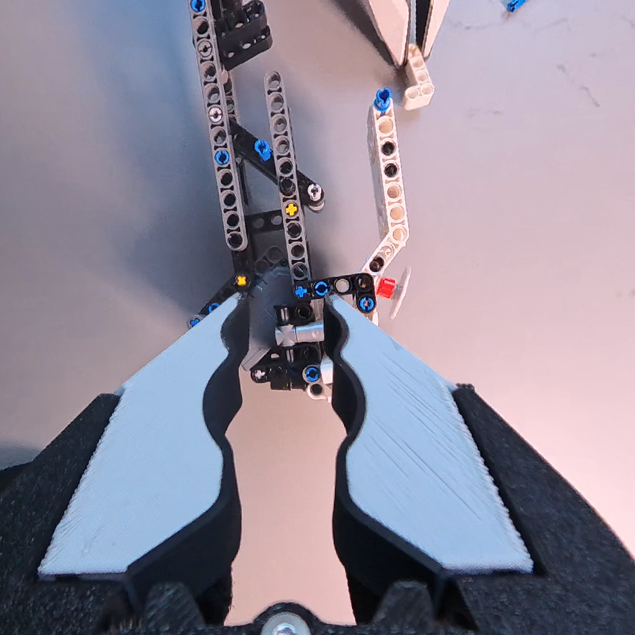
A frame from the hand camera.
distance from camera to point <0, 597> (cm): 5.5
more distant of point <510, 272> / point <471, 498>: point <510, 272>
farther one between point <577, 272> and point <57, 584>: point <577, 272>
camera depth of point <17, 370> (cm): 21.5
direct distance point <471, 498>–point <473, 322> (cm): 19.0
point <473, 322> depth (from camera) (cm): 25.2
